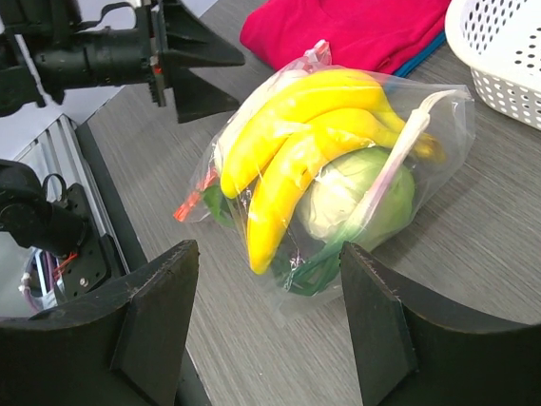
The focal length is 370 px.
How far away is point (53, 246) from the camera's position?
482 mm

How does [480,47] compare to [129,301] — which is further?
[480,47]

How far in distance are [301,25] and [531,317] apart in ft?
1.301

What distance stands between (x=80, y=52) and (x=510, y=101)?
392 millimetres

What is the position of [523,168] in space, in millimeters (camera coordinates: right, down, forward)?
(221, -30, 320)

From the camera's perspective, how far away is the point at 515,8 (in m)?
0.367

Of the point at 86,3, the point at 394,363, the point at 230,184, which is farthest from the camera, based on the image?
the point at 86,3

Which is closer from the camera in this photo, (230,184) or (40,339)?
(40,339)

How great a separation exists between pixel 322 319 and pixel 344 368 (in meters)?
0.045

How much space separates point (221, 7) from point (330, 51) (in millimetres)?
316

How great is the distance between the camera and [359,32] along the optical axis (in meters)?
0.422

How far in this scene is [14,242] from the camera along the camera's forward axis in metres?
0.620

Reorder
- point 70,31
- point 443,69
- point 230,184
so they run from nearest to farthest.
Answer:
point 230,184
point 70,31
point 443,69

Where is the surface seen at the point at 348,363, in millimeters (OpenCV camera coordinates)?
(67, 137, 315)

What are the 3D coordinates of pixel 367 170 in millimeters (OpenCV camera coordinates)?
(72, -24, 276)

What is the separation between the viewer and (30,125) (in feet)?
2.325

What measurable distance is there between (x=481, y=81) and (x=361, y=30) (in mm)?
160

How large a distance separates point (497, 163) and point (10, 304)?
66.2cm

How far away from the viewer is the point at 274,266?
0.299 m

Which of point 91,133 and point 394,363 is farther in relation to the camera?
point 91,133

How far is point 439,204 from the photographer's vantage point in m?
0.338

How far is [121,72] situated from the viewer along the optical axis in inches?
14.75

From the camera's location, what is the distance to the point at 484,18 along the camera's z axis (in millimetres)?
345
